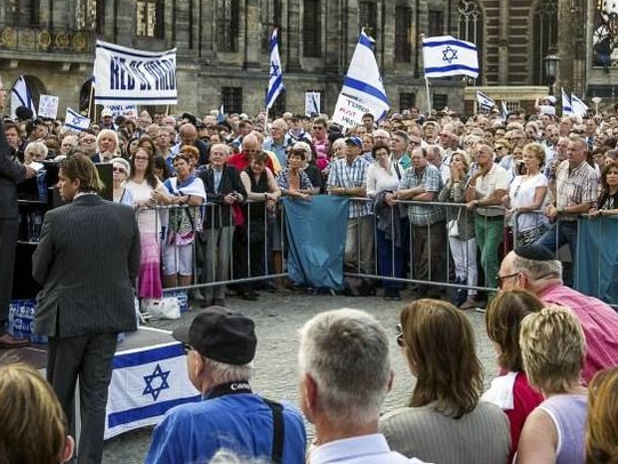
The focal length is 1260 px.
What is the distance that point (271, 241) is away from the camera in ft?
52.5

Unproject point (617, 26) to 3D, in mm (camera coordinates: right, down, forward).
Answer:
(17728, -11781, 71625)

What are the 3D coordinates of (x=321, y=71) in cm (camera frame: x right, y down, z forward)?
(50, -643, 5039)

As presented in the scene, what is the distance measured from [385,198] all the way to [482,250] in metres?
1.47

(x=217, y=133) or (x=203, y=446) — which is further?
(x=217, y=133)

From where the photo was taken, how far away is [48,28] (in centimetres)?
3732

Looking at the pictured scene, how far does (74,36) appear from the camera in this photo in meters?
37.8

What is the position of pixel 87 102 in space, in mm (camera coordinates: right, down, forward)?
(-6809, -3990, 38987)

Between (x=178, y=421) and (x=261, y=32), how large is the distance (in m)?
43.8

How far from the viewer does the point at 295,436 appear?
4.60 metres

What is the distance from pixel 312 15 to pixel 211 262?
119 feet

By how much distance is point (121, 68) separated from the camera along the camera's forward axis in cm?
1919

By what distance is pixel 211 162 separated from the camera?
15326 millimetres

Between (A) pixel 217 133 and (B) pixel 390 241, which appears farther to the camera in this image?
(A) pixel 217 133

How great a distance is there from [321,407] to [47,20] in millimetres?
35009

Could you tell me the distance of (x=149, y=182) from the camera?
1411cm

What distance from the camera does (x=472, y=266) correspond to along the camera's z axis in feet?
48.3

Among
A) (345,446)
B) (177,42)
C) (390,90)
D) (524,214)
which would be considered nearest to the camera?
(345,446)

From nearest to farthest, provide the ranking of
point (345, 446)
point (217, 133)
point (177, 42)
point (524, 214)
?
point (345, 446) → point (524, 214) → point (217, 133) → point (177, 42)

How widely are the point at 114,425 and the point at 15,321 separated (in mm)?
1079

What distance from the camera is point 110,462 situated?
8.88 meters

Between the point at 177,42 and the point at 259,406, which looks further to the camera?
the point at 177,42

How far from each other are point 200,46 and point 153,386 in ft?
116
